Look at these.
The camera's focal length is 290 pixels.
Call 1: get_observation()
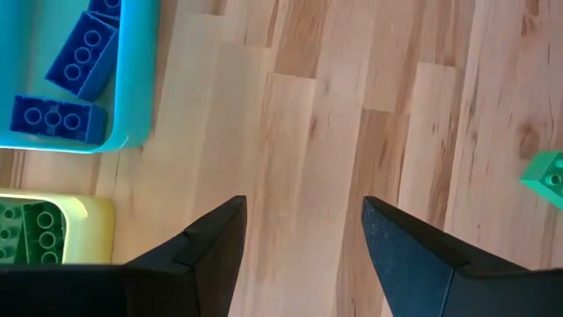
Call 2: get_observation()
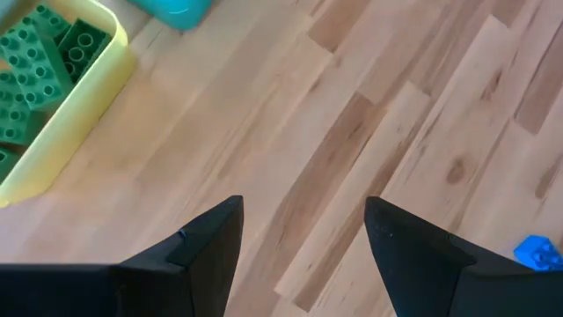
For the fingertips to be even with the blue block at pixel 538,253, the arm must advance 6.5 in.
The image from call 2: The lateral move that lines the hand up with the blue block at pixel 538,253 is 10.8 in right.
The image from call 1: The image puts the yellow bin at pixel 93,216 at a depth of 8.3 in.
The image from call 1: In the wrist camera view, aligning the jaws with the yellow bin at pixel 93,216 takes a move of 6.0 in left and 2.2 in down.
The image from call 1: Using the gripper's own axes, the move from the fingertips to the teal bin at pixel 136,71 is 4.7 in left, 1.8 in up and 4.9 in forward.
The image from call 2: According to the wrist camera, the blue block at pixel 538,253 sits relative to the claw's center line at 5.9 in down.
